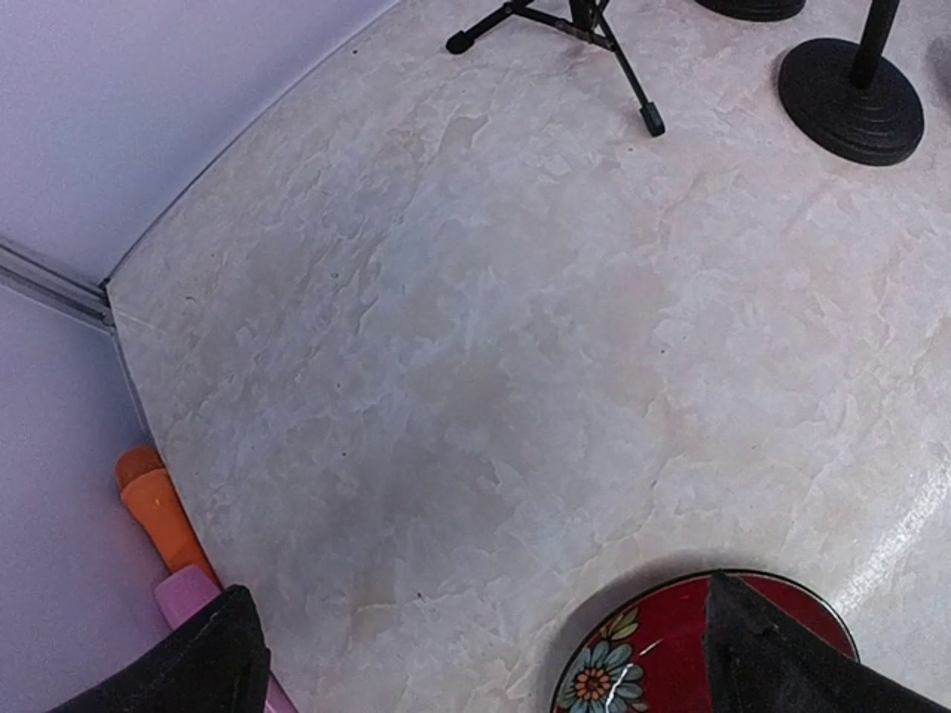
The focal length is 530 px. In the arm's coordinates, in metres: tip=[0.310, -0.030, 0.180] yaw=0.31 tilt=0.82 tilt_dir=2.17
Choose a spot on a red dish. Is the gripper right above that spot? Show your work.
Red dish: at (639, 661)
Spot straight below the gripper: (580, 558)
Error right in the image ≈ 0.029 m
Error up in the image ≈ -0.054 m
Image right, in the arm's axes = (cos(yaw), sin(yaw)) = (cos(0.31), sin(0.31)) = (0.952, 0.305)
Image up, in the arm's axes = (-sin(yaw), cos(yaw)) = (-0.305, 0.952)
Move = error right × image right + error up × image up = 0.029 × (0.952, 0.305) + (-0.054) × (-0.305, 0.952) = (0.044, -0.043) m
Goal = tip + move = (0.310, -0.030) + (0.044, -0.043) = (0.354, -0.073) m
Distance to move = √(0.044² + (-0.043)²) = 0.062 m
Lined up (within 0.02 m)? 0.062 ≥ 0.02, so no
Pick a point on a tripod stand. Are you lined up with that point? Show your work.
Tripod stand: at (586, 21)
Spot straight below the gripper: (580, 558)
Error right in the image ≈ 0.043 m
Error up in the image ≈ 0.343 m
Image right, in the arm's axes = (cos(yaw), sin(yaw)) = (cos(0.31), sin(0.31)) = (0.952, 0.305)
Image up, in the arm's axes = (-sin(yaw), cos(yaw)) = (-0.305, 0.952)
Move = error right × image right + error up × image up = 0.043 × (0.952, 0.305) + 0.343 × (-0.305, 0.952) = (-0.064, 0.340) m
Goal = tip + move = (0.310, -0.030) + (-0.064, 0.340) = (0.246, 0.310) m
Distance to move = √((-0.064)² + 0.340²) = 0.346 m
Lined up (within 0.02 m)? 0.346 ≥ 0.02, so no
